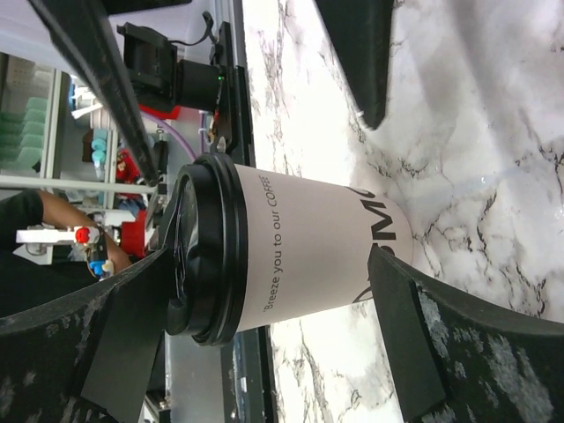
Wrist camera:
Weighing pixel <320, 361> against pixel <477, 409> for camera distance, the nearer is pixel <477, 409>.
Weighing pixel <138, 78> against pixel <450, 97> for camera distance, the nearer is pixel <450, 97>.
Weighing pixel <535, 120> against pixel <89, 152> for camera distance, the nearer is pixel <535, 120>.
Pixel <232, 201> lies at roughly 13.3cm from the camera.
